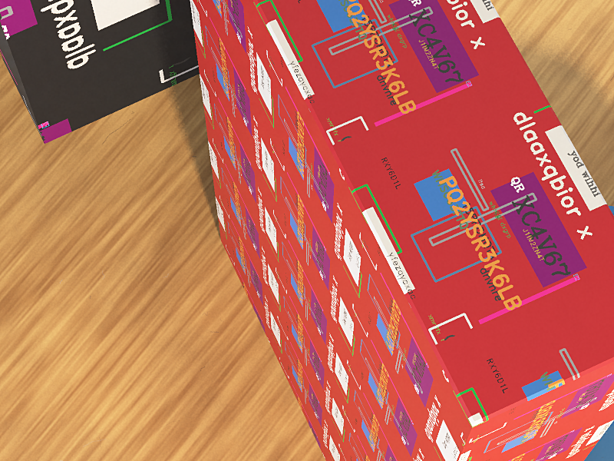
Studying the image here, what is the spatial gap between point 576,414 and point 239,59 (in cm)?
14.2

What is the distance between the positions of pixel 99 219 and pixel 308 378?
14.9cm

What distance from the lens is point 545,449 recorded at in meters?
0.450

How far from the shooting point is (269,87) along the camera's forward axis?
17.39 inches

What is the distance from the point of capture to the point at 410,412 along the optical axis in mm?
441

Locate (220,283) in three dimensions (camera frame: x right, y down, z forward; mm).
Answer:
(-38, 23, 709)

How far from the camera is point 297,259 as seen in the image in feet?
1.712

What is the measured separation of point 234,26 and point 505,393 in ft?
0.464

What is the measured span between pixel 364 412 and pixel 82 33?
0.749ft

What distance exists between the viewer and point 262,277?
0.627 m

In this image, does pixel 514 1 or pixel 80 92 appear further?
pixel 514 1

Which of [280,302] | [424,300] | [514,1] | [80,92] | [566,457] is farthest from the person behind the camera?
[514,1]

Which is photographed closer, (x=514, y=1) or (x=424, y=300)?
(x=424, y=300)

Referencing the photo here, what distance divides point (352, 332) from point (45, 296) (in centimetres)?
26.3

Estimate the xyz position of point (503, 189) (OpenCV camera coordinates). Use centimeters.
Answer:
(4.8, -1.0, 39.2)

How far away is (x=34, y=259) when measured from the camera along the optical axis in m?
0.713

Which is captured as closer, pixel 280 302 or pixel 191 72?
pixel 280 302

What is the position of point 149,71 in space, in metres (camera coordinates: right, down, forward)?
(-0.071, -0.071, 0.719)

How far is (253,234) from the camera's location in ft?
1.970

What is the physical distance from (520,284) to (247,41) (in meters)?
0.112

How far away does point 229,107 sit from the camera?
1.728 ft

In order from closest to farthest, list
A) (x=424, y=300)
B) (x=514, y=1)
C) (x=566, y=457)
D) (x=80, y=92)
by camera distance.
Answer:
(x=424, y=300) < (x=566, y=457) < (x=80, y=92) < (x=514, y=1)

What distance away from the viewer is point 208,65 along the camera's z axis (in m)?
0.533
